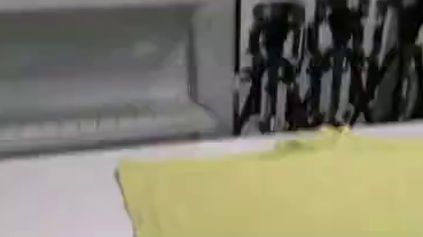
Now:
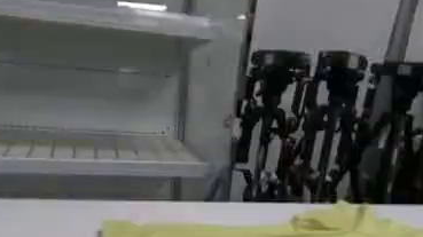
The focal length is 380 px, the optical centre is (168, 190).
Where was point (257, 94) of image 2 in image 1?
[262, 46]
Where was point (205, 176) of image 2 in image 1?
[216, 130]
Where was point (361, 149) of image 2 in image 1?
[373, 86]
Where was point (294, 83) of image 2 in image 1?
[290, 31]
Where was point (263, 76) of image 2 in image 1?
[264, 28]
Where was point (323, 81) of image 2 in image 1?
[325, 24]
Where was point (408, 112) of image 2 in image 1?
[417, 42]
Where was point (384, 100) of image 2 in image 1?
[392, 33]
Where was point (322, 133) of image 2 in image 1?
[329, 75]
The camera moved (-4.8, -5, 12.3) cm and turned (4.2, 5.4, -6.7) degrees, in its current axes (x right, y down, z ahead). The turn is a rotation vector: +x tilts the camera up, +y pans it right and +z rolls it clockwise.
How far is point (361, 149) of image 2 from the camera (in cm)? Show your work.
Match in image 1: (373, 86)
Lens distortion: small
Corrected for the turn = (373, 86) rotated by (-4.2, -5.4, 6.7) degrees = (335, 140)
Shift in x = 335 - 361 = -26 px
Pixels from centre = 335 - 168 = 167 px
Depth = (focal length * move right - pixels from centre * move ahead) / shift = (380 * (-4.8) - 167 * 12.3) / (-26) = (-1824 - 2054.1) / (-26) = -3878.1 / (-26) = 149.2 cm
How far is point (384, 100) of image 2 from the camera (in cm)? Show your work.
Match in image 1: (392, 33)
Lens distortion: small
Corrected for the turn = (392, 33) rotated by (-4.2, -5.4, 6.7) degrees = (355, 94)
Shift in x = 355 - 384 = -29 px
Pixels from centre = 355 - 168 = 187 px
Depth = (focal length * move right - pixels from centre * move ahead) / shift = (380 * (-4.8) - 187 * 12.3) / (-29) = (-1824 - 2300.1) / (-29) = -4124.1 / (-29) = 142.2 cm
